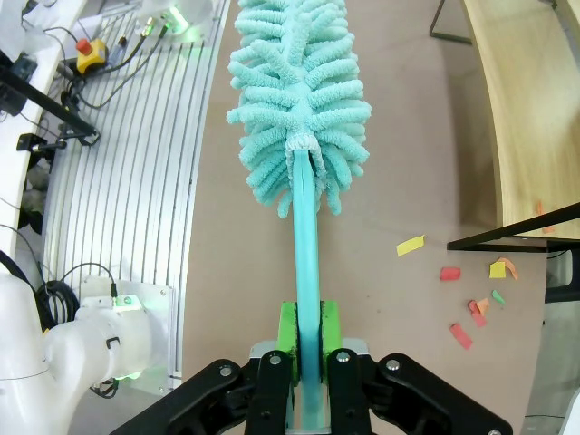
Is the distance from the camera to the spot at pixel 64,169 smaller than the distance from the camera to the spot at pixel 366,77? Answer: No.
For my depth test, please say which of the spot at pixel 434,45 and the spot at pixel 172,314 is the farther object. Answer: My answer is the spot at pixel 172,314.
Depth to the spot at pixel 90,104, please. Answer: That's 79.2 cm.
does the spot at pixel 21,241 sit further than 30 cm away from the lens Answer: Yes.
what depth is the spot at pixel 162,194 at Answer: 69.6 cm from the camera.
